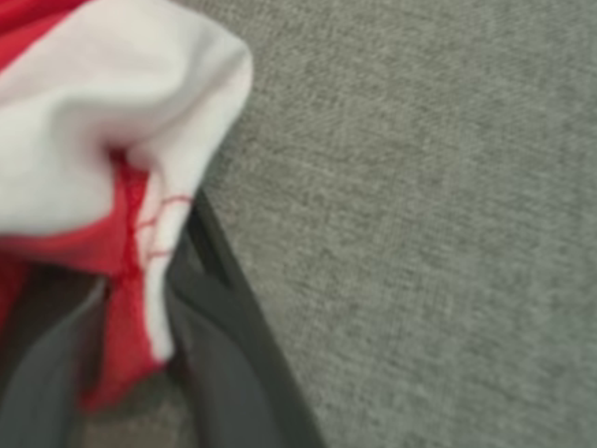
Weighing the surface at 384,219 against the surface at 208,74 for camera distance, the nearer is the surface at 208,74.
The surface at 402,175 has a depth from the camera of 10.8 cm.
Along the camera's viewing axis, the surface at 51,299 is 6.9 cm out.
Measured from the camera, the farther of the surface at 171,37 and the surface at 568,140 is the surface at 568,140.
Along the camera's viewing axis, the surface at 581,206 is 11.5 cm out.
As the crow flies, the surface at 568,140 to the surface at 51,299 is 8.8 cm.
